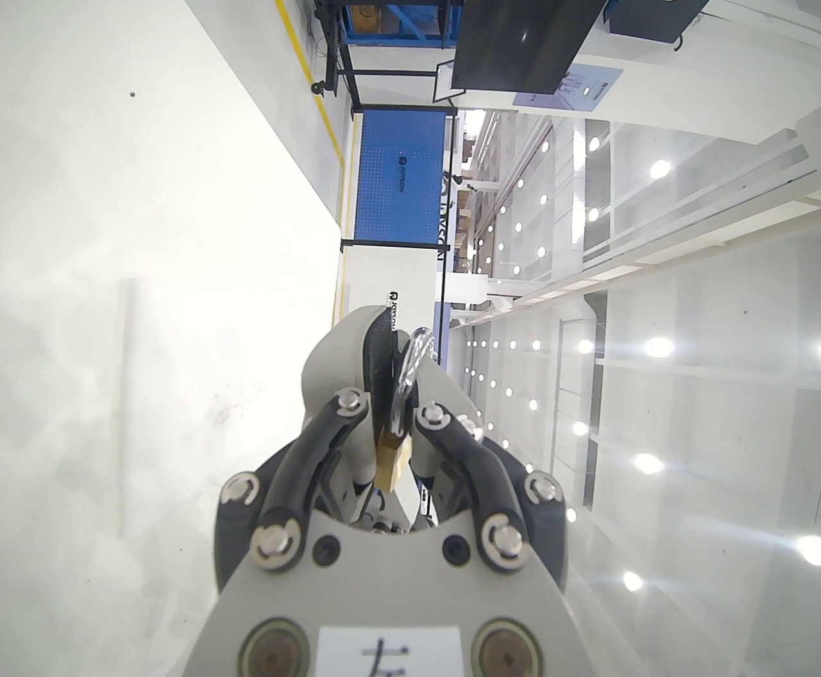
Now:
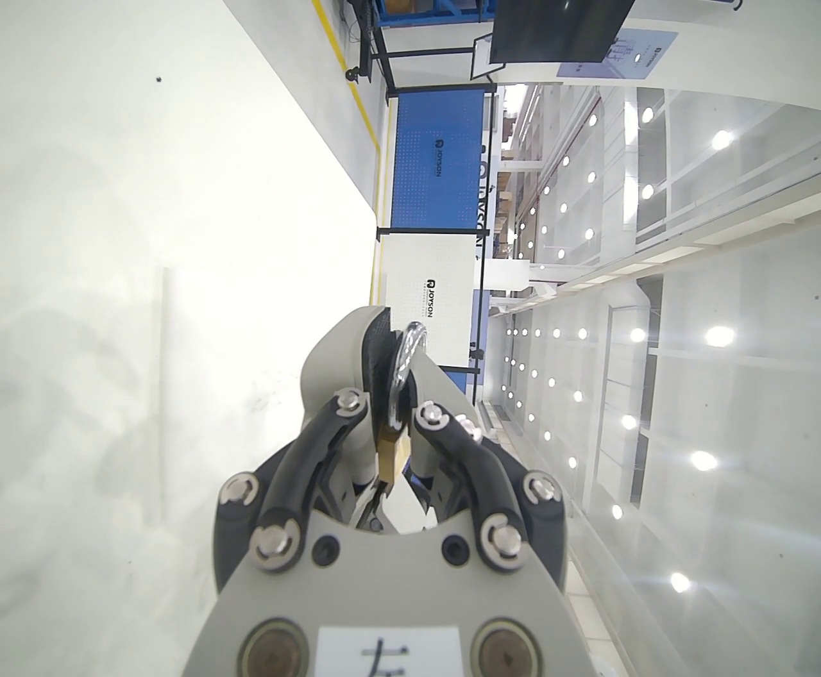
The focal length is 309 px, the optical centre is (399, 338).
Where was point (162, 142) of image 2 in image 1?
[133, 151]
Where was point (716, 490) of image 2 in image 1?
[660, 490]
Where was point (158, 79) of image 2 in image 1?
[132, 94]
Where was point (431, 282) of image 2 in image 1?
[394, 294]
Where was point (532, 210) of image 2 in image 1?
[490, 228]
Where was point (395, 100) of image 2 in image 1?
[360, 116]
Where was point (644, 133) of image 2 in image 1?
[591, 160]
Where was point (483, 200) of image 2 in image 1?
[444, 216]
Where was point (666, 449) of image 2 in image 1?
[614, 453]
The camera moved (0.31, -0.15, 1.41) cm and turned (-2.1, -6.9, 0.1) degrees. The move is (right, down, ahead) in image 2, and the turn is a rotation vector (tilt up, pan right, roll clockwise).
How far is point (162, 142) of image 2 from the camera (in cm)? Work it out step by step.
Match in image 1: (133, 151)
Lens distortion: too large to triangulate
Depth ≈ 19.0 cm
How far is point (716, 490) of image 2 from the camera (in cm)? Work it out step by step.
Match in image 1: (660, 490)
Lens distortion: too large to triangulate
Depth ≈ 335.5 cm
